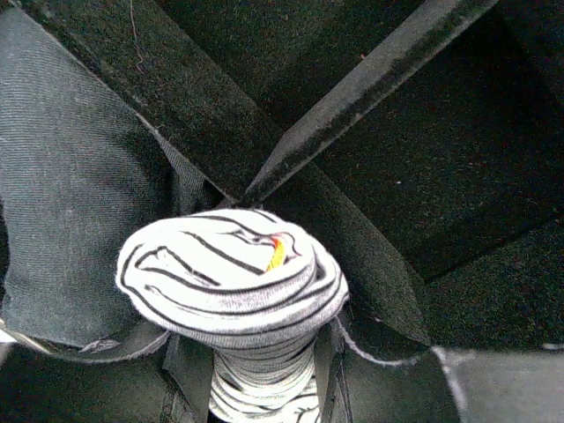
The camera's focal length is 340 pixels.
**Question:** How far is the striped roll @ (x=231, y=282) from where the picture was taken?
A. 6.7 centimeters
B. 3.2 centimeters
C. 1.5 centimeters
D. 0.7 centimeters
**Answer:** A. 6.7 centimeters

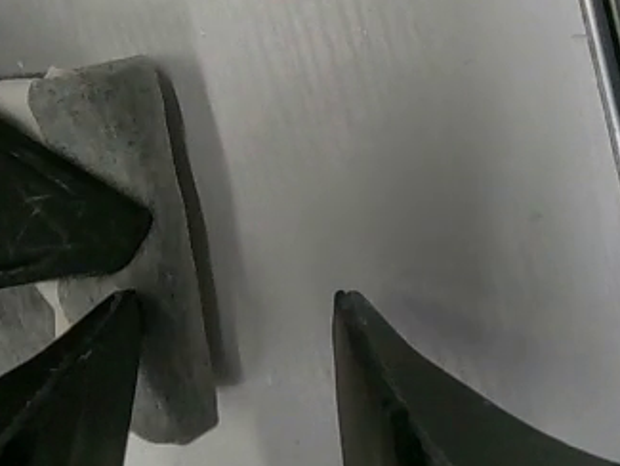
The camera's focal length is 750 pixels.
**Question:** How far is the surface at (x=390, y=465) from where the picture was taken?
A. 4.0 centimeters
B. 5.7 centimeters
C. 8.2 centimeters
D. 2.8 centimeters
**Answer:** C. 8.2 centimeters

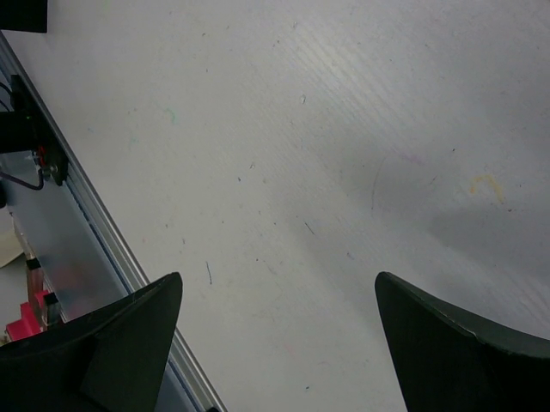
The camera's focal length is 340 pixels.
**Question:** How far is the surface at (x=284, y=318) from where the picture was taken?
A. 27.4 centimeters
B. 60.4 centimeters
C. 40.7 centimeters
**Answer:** A. 27.4 centimeters

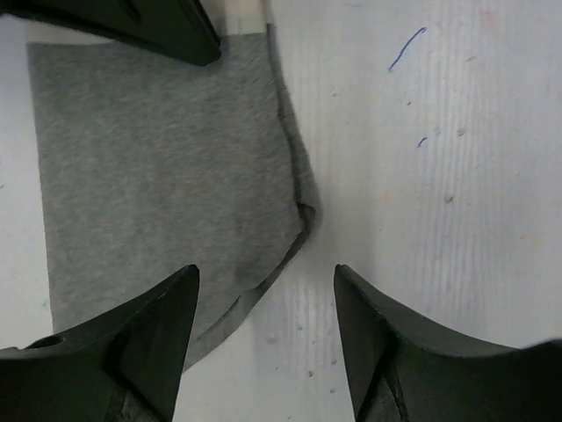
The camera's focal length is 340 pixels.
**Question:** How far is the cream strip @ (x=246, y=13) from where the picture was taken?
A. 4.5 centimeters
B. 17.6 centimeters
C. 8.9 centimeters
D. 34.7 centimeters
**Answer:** B. 17.6 centimeters

